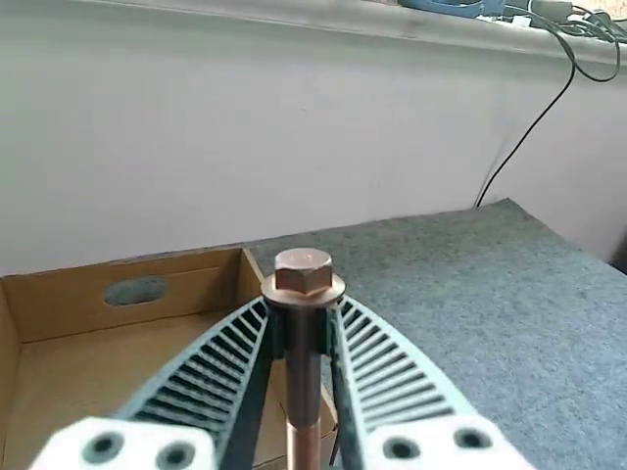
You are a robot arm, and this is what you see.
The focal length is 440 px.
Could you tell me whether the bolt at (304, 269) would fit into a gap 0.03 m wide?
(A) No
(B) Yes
(B)
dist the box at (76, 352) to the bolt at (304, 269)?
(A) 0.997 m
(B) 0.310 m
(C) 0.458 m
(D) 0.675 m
(B)
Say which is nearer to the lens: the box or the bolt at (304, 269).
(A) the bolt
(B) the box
(A)
